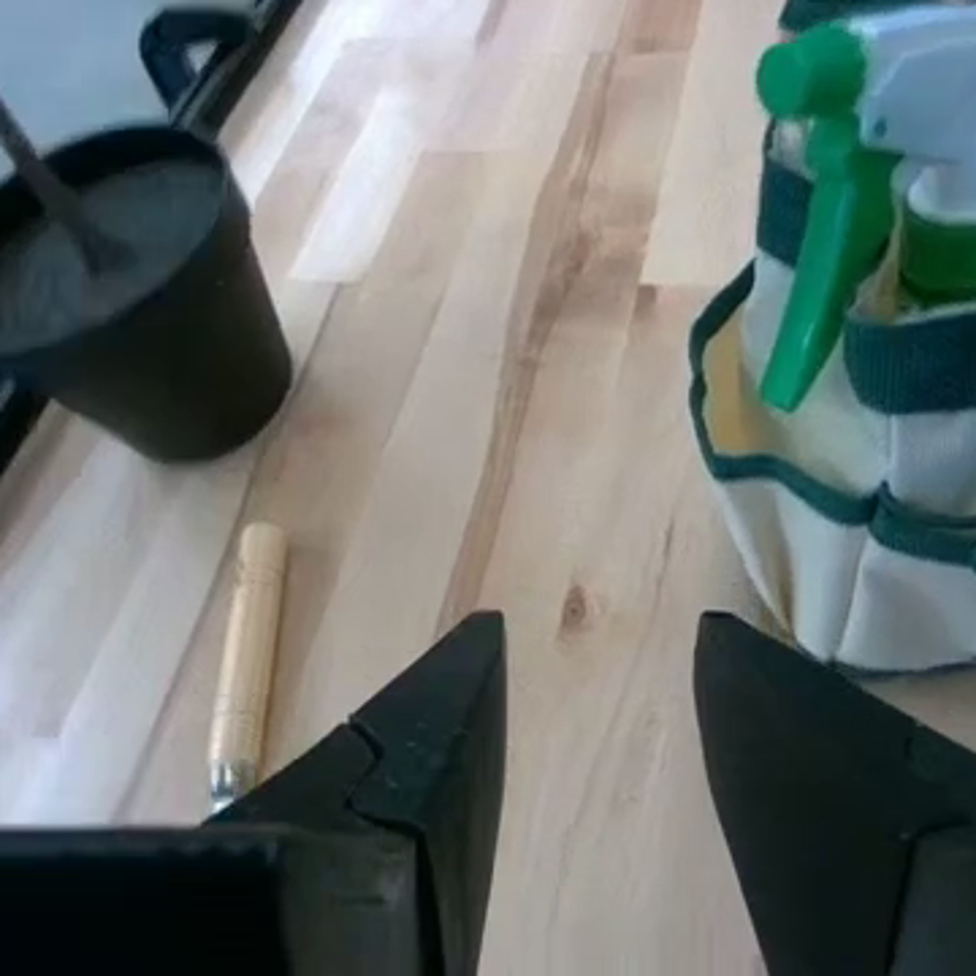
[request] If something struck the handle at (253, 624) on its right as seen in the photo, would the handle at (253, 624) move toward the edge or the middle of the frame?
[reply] the edge
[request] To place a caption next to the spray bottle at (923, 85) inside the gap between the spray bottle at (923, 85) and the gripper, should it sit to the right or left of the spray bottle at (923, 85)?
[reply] left
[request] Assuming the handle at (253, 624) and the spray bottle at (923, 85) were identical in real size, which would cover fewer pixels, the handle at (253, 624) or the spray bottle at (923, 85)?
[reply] the handle
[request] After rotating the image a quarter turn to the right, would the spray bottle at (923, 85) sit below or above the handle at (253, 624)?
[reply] below
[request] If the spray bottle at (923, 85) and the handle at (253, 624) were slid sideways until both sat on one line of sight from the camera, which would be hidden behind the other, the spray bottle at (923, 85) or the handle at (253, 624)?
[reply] the handle
